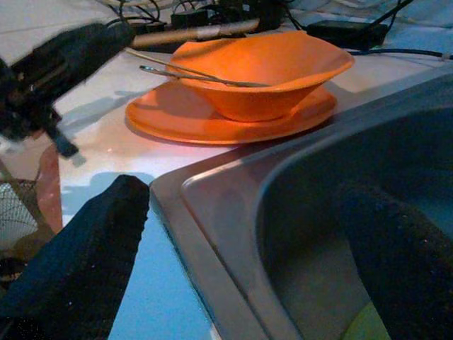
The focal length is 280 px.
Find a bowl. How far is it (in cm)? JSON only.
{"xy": [280, 60], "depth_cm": 35.1}
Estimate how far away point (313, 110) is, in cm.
30.3
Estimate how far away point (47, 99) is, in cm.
23.9
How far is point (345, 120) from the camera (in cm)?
30.6
